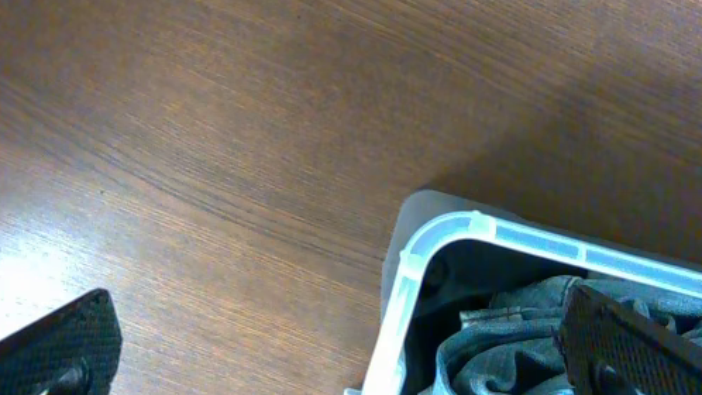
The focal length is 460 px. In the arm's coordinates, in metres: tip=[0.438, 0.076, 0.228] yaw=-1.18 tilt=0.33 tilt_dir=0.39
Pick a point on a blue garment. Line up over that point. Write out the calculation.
Blue garment: pixel (501, 366)
Spot straight below the gripper: (343, 155)
Gap right in the image ≈ 0.069 m
Gap up in the image ≈ -0.073 m
Image right, in the arm's axes = (cos(yaw), sin(yaw)) = (cos(-1.18), sin(-1.18)) = (0.381, -0.925)
Image up, in the arm's axes = (-sin(yaw), cos(yaw)) = (0.925, 0.381)
Move = gap right × image right + gap up × image up = 0.069 × (0.381, -0.925) + (-0.073) × (0.925, 0.381) = (-0.041, -0.092) m
Target = tip + move = (0.438, 0.076) + (-0.041, -0.092) = (0.397, -0.016) m
Distance to move = √((-0.041)² + (-0.092)²) = 0.101 m
Lined up before moving (within 0.02 m)? 0.101 ≥ 0.02, so no
